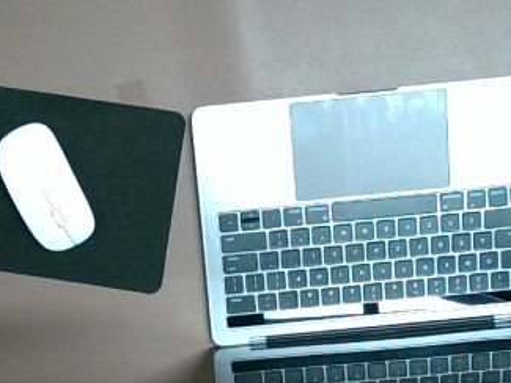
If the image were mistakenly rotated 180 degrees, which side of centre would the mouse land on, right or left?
right
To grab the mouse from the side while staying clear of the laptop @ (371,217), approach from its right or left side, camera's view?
left
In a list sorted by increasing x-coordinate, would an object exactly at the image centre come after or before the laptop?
before
